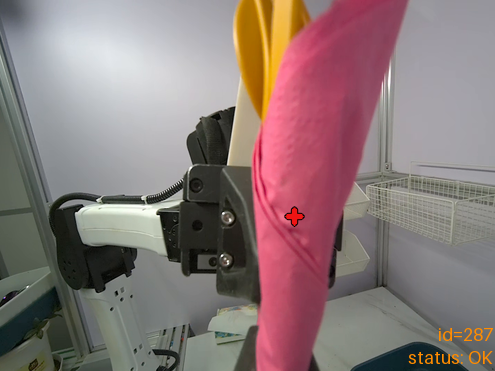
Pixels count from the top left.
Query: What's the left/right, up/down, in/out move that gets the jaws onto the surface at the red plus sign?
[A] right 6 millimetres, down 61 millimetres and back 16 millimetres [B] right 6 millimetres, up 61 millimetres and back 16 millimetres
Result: [B] right 6 millimetres, up 61 millimetres and back 16 millimetres
